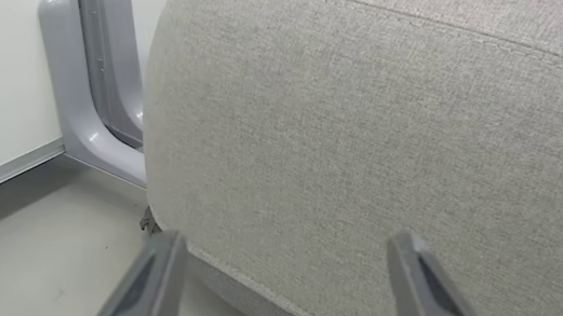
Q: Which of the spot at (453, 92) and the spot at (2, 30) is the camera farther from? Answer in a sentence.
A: That's the spot at (2, 30).
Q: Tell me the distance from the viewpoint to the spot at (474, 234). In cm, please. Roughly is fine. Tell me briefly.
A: Looks like 27 centimeters.
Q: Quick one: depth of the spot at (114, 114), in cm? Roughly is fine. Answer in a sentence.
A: The spot at (114, 114) sits about 69 centimeters away.
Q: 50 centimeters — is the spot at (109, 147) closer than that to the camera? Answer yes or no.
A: no
